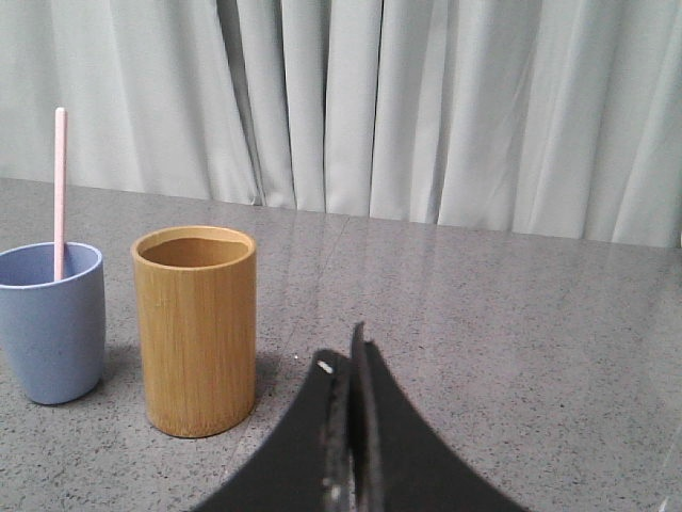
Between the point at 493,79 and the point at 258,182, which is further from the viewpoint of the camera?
the point at 258,182

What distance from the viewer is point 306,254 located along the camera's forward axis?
68.7cm

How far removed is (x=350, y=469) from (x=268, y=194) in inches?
30.61

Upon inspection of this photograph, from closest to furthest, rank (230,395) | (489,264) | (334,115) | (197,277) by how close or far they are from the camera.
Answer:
(197,277) < (230,395) < (489,264) < (334,115)

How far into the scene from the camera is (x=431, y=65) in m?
0.75

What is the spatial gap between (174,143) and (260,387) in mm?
547

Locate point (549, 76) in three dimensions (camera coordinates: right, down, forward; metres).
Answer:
(0.293, -0.231, 0.731)

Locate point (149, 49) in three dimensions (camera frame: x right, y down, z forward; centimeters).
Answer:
(-28.3, -29.2, 79.8)

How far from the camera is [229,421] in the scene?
1.239ft

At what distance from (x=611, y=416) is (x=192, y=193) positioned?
689 mm

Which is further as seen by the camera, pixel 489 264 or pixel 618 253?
pixel 618 253

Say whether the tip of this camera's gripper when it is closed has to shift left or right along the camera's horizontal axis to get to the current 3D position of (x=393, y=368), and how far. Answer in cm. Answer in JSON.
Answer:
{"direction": "right", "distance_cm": 4.6}

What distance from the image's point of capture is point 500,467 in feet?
1.18

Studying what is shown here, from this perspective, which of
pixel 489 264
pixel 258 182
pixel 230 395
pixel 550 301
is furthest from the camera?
pixel 258 182

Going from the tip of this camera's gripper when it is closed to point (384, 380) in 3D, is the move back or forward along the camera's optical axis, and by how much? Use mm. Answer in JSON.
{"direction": "back", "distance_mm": 20}

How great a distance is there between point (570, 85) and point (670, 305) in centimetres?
31.1

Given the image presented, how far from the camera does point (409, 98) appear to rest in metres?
0.77

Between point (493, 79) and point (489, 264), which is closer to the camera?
point (489, 264)

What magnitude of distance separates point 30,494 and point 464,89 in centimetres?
67.0

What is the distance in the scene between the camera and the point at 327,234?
29.76 inches

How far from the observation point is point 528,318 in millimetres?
559

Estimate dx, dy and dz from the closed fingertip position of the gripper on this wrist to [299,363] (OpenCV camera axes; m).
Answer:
(-0.036, 0.073, 0.345)

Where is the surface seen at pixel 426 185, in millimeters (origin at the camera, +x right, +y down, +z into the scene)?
(137, -90, 809)

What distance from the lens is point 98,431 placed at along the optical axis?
0.37 metres

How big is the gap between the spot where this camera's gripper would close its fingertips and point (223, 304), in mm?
238

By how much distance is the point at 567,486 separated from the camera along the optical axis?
1.141 ft

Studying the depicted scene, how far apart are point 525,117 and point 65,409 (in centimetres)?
67.6
